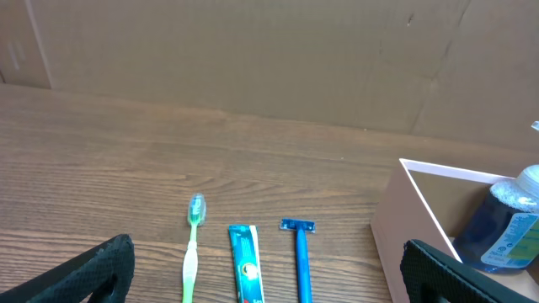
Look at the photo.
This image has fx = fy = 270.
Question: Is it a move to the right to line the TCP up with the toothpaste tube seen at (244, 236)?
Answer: nope

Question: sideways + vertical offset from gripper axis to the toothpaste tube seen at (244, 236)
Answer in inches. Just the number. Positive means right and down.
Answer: [-1.1, 5.6]

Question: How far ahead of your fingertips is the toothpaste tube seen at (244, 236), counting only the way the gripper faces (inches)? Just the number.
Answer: 6.2

